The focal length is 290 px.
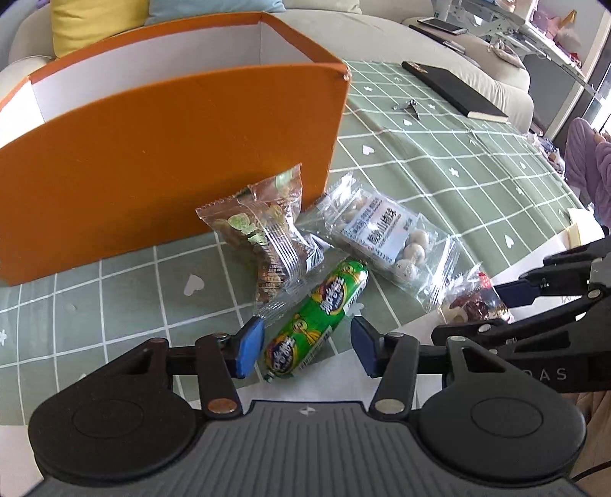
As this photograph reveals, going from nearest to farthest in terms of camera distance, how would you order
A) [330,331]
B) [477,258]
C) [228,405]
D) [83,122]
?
1. [228,405]
2. [83,122]
3. [330,331]
4. [477,258]

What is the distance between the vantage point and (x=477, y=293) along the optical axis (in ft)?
0.518

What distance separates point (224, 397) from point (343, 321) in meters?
0.115

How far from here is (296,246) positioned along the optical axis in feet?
0.509

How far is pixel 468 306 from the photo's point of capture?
0.157 metres

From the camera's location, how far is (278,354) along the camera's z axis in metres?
0.137

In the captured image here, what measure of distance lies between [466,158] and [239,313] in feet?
1.022

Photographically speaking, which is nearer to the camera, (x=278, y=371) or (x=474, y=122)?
(x=278, y=371)

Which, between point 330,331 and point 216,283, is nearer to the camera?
point 330,331

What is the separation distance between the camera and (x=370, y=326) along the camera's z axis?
123 mm

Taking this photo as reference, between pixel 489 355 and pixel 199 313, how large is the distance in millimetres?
152

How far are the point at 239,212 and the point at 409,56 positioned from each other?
0.638 metres

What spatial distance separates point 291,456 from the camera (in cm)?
4.5

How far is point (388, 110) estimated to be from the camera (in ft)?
1.085

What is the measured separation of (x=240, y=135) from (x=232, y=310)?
0.101 metres

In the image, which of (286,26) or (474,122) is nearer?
(286,26)

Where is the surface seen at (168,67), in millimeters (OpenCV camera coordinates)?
(-154, -208, 238)

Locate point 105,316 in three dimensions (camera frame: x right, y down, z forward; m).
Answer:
(-0.133, 0.040, 0.150)

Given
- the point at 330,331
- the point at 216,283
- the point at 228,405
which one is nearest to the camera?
the point at 228,405

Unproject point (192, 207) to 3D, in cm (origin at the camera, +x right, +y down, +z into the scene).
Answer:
(-7.2, -3.0, 16.7)

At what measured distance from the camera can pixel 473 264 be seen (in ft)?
0.683

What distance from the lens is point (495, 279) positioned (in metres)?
0.204
